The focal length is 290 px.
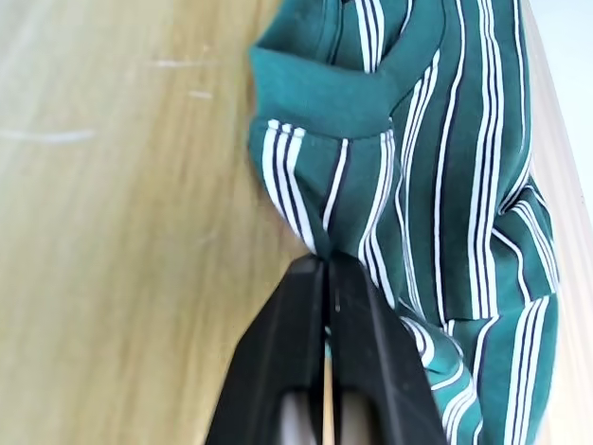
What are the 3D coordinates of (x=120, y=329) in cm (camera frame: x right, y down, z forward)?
(-4.5, 2.8, 7.3)

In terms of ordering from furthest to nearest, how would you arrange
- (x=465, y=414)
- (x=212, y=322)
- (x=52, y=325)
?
1. (x=465, y=414)
2. (x=212, y=322)
3. (x=52, y=325)

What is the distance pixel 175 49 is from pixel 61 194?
0.187 ft

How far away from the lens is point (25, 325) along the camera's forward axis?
0.06 m

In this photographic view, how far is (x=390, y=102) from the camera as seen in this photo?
130 millimetres

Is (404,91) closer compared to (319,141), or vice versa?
(319,141)

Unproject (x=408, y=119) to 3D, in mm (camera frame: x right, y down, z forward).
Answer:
(54, -49, 140)

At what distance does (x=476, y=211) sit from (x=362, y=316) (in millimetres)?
113

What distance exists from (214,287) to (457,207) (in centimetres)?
12.0

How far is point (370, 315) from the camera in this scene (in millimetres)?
62

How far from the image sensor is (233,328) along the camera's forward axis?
0.09m

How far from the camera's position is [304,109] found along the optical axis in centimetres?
10.1

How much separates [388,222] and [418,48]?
9.3cm

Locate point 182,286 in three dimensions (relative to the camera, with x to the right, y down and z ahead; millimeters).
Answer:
(-34, 19, 84)

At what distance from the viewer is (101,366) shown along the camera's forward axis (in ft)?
0.23

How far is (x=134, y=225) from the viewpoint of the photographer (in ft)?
0.26

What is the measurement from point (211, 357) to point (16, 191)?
0.06 m

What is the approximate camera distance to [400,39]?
0.458 feet

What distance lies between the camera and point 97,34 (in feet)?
0.27

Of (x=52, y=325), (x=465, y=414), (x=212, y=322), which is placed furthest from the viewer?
(x=465, y=414)

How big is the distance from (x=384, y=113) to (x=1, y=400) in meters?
0.14

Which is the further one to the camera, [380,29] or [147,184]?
[380,29]

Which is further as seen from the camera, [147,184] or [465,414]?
[465,414]
